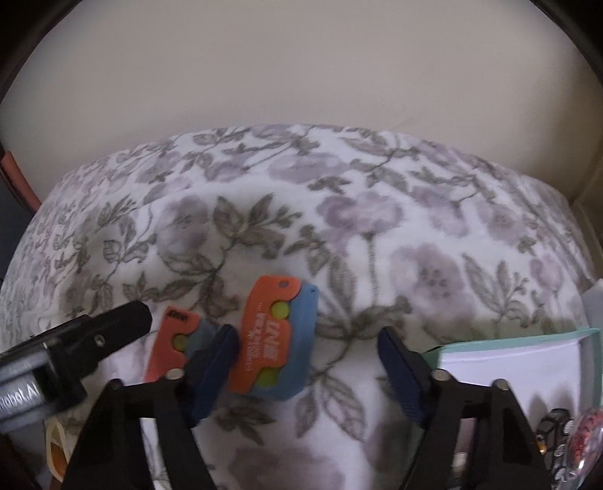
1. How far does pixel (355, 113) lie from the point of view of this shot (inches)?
9.8
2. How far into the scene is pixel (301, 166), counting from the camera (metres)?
0.214
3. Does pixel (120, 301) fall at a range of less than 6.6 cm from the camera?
No.
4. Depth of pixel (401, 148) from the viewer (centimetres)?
22.9
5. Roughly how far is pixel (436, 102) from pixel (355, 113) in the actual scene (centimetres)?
11.2
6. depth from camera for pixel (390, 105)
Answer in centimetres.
22.9
